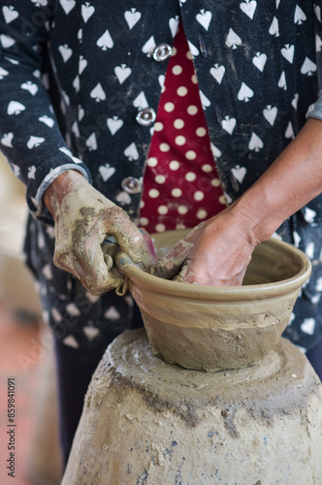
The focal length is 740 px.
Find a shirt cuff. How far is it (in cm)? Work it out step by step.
Location: (47, 183)
Edges: (33, 215), (77, 158)
Apparent size = √((77 - 33)² + (215 - 158)²) = 72 px
True size ≈ 10.6 cm
Distance = focal length × true size / apparent size = 740 × 10.6 / 72 = 108.9 cm
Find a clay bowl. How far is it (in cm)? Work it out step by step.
Location: (218, 307)
Edges: (144, 319), (298, 294)
Apparent size = √((298 - 144)² + (319 - 294)²) = 156 px
True size ≈ 18.8 cm
Distance = focal length × true size / apparent size = 740 × 18.8 / 156 = 89.2 cm
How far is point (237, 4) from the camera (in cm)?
103.1
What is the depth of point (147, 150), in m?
1.10
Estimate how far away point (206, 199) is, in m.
1.13
